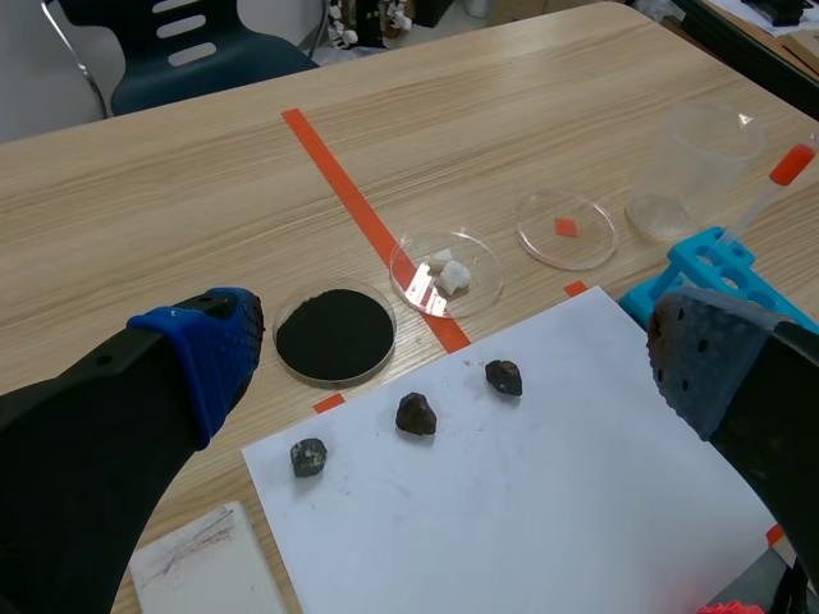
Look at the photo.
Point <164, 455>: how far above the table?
22.8 centimetres
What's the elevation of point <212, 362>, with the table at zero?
22.9 centimetres
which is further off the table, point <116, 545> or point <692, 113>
point <116, 545>
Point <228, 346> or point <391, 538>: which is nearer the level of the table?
point <391, 538>
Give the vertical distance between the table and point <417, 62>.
0.0 centimetres
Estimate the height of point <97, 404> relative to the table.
24.7 centimetres
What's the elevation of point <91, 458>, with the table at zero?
24.3 centimetres
